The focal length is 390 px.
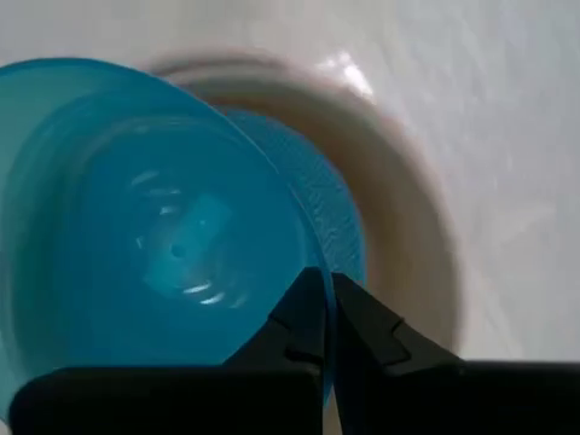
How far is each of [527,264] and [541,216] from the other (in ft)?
0.11

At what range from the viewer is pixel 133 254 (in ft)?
0.49

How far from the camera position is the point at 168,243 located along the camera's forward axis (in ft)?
0.49

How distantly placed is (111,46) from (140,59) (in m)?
0.02

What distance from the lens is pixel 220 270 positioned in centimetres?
15.1

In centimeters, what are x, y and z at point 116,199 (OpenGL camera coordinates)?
(-6.5, 0.7, -14.7)

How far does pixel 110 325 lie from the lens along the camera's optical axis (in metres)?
0.15

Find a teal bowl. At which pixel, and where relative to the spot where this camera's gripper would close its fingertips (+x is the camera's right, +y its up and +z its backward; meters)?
[128,242], offset (-0.071, 0.009, -0.040)

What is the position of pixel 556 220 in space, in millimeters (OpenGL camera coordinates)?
(176, -2, -259)

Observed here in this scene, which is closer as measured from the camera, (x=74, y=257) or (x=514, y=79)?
(x=74, y=257)

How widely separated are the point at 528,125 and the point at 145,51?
9.75 inches

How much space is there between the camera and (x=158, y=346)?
0.483 ft

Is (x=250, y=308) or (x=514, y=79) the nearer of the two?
(x=250, y=308)

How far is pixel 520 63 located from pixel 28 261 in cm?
28.7

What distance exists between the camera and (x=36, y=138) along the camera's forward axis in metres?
0.13

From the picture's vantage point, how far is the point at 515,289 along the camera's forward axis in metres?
0.26

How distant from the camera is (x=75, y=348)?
0.14 meters

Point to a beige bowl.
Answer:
[412,253]

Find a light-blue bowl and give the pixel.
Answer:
(336, 212)

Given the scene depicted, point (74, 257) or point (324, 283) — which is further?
point (74, 257)
